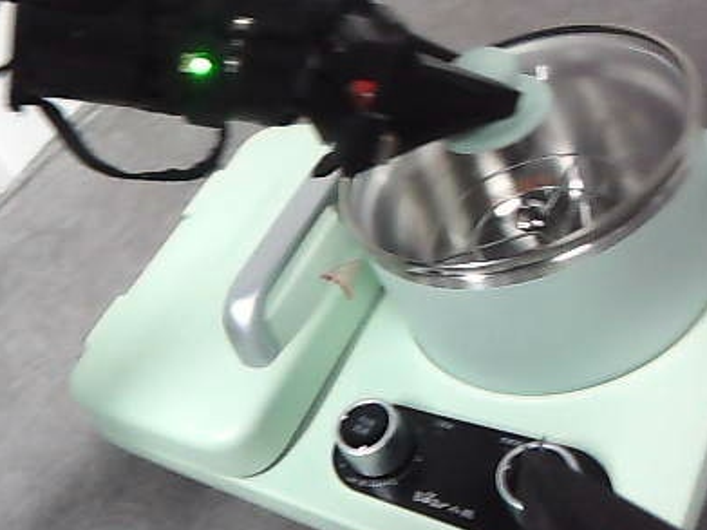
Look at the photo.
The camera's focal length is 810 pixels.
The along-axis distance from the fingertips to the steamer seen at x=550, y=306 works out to 21.0 centimetres.
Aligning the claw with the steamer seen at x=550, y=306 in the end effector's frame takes 13.0 centimetres right and 6.1 centimetres down.
